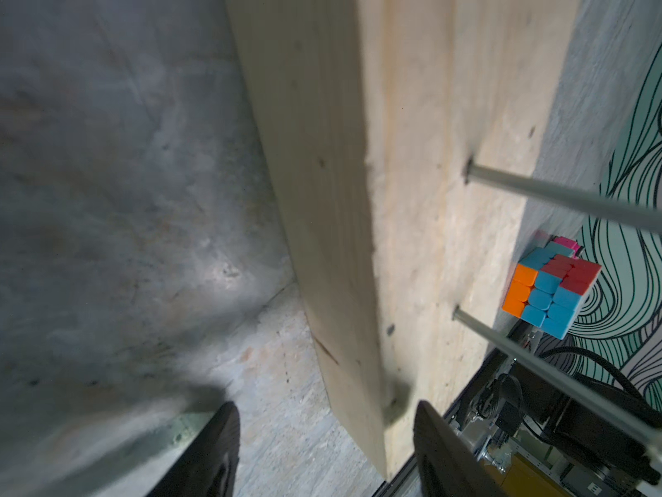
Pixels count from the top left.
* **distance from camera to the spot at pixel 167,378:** 7.6 cm
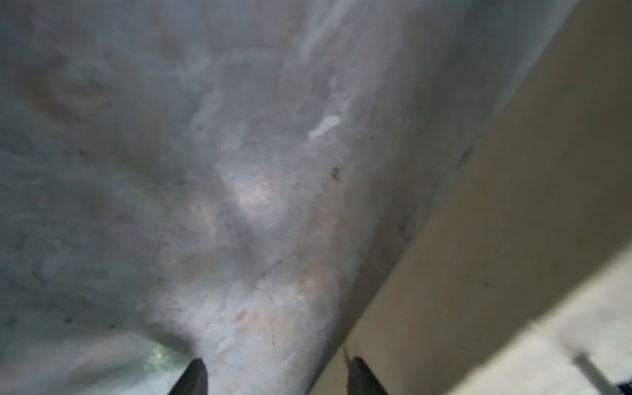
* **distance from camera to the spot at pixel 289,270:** 9.9 cm
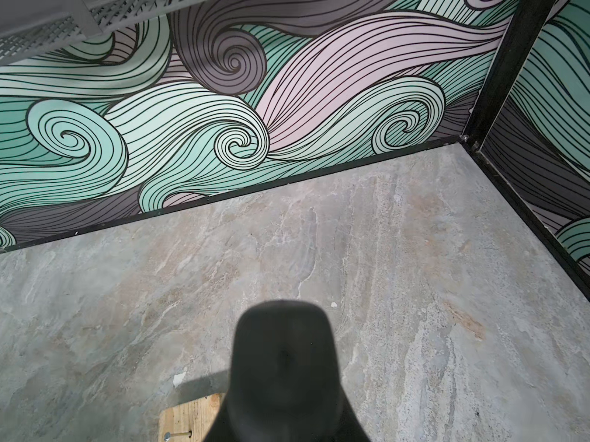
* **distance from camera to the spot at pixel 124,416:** 33.4 cm
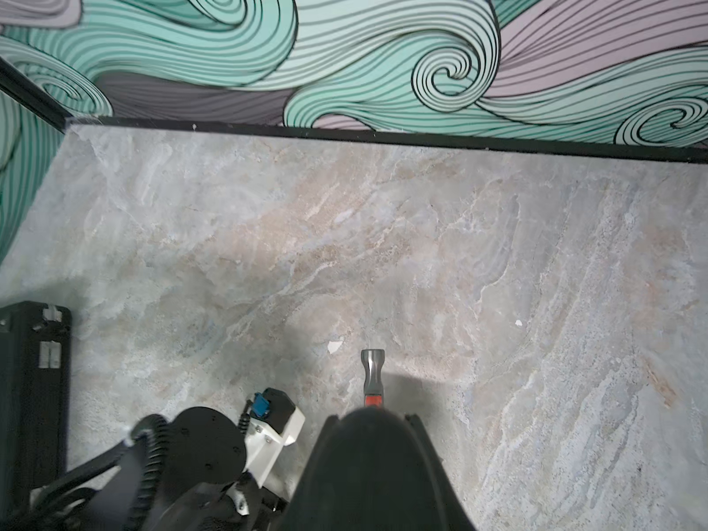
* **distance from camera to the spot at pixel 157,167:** 53.2 cm
